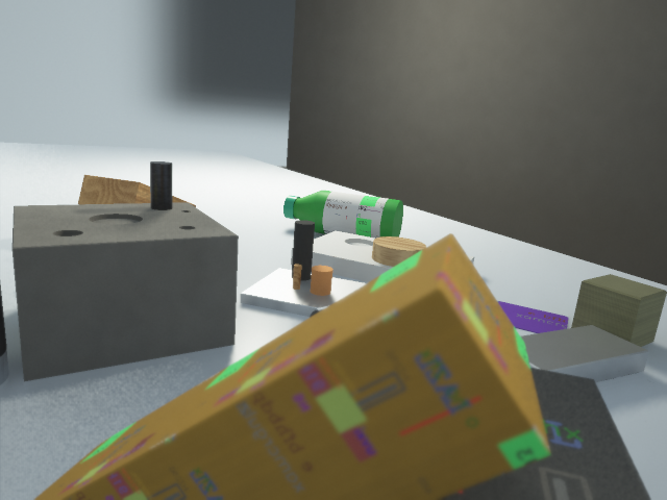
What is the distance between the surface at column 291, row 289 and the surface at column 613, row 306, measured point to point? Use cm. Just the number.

24.1

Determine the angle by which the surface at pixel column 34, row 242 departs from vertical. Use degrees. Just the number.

89

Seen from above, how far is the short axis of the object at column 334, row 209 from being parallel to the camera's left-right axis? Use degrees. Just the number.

71

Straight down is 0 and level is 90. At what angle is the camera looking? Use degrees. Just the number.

75

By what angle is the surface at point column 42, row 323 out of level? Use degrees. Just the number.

90

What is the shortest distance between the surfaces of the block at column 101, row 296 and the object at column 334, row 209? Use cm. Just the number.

23.4

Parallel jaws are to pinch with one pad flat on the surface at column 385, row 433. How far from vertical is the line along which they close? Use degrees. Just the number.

90

